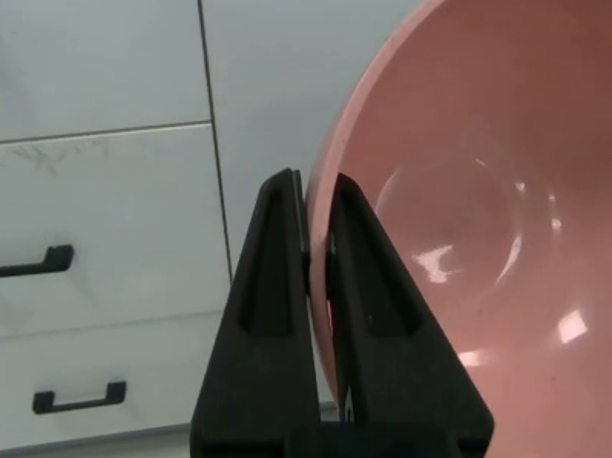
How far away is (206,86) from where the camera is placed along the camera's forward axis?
36.4cm

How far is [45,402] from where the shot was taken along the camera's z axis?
0.557m

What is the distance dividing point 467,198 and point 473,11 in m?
0.064

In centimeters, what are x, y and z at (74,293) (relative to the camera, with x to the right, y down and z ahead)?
(-21.9, 6.1, 46.8)

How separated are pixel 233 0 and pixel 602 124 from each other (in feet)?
0.825

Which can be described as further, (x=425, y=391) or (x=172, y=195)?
(x=172, y=195)

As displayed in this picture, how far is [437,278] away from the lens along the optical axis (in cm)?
17.3

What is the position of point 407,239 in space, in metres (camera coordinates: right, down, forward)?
(0.033, 0.004, 0.169)

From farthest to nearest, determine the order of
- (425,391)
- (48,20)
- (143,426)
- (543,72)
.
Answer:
(143,426) → (48,20) → (543,72) → (425,391)

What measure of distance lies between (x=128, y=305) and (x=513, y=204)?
409 mm

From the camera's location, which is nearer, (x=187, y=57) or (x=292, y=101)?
(x=187, y=57)

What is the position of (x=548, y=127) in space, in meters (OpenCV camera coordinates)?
(0.075, -0.031, 0.160)

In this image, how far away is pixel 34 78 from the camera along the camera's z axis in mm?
337

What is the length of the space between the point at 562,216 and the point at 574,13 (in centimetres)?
7.1

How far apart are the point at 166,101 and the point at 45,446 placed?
1.948ft

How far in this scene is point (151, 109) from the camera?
14.42 inches

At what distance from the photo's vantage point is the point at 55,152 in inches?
14.67

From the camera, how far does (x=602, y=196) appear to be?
16.8 centimetres

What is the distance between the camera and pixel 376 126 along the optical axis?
0.144 m

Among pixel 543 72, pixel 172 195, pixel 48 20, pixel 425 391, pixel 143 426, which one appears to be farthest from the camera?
pixel 143 426

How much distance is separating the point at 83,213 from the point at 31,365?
0.222 m

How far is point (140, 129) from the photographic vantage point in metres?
0.375

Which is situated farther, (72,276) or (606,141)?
(72,276)
